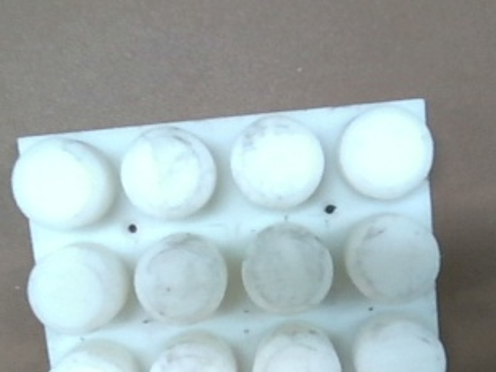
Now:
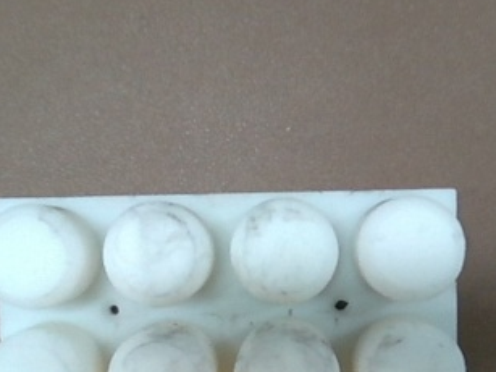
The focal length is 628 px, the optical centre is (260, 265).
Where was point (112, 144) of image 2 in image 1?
[141, 83]
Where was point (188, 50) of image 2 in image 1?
out of view
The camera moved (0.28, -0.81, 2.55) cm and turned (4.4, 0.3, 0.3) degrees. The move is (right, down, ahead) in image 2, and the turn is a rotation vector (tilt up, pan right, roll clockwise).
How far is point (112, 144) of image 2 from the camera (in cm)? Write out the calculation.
Same point in image 1: (141, 83)
Lens distortion: small
Corrected for the turn = (141, 83) rotated by (-4.4, -0.3, -0.3) degrees = (139, 135)
Shift in x = 139 - 112 = 27 px
Pixels from centre = 139 - 260 = -121 px
Depth = (focal length * move right - pixels from centre * move ahead) / shift = (628 * 0.28 - (-121) * 2.55) / 27 = (175.84 - (-308.55)) / 27 = 484.39 / 27 = 17.9 cm
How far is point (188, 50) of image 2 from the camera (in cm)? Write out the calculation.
Same point in image 1: out of view, so can't triangulate
Estimated depth ≈ 17.7 cm
